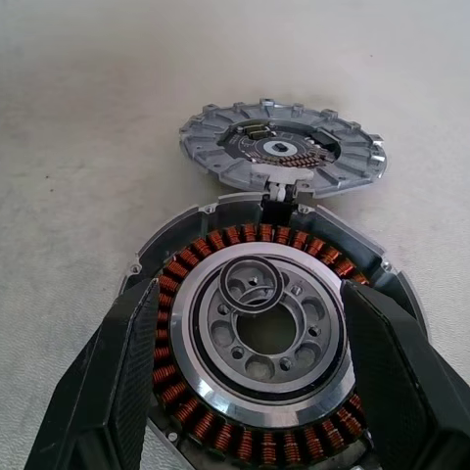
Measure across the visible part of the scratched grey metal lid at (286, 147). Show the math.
Physical size ≈ 8.6 cm
Opposite edges: (180, 137), (385, 157)
Size in the image = √((385 − 180)² + (157 − 137)²) = 206 px
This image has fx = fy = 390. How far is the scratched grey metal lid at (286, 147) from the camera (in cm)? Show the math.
Depth = focal length × physical size / size in the image = 390 × 8.6 / 206 = 16.3 cm
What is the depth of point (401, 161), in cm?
19.1
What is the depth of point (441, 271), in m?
0.155
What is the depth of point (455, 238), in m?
0.165
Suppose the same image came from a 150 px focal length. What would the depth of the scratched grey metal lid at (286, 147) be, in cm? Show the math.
Depth = focal length × physical size / size in the image = 150 × 8.6 / 206 = 6.3 cm
